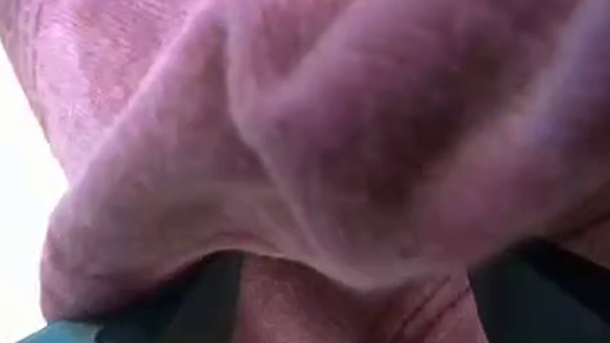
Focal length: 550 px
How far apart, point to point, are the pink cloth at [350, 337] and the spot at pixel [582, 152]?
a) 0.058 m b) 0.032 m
a

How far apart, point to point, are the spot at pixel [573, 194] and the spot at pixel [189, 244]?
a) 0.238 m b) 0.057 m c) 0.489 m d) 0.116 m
b

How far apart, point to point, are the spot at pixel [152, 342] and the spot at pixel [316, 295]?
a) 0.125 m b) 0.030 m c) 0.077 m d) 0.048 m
d

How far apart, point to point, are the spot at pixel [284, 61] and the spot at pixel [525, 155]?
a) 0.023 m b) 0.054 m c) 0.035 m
c

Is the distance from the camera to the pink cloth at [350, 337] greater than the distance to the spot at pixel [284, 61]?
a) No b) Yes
b

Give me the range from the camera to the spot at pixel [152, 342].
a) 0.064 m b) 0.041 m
a

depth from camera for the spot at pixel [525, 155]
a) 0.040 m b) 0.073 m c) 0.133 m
b

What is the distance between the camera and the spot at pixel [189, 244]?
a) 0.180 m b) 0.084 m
b

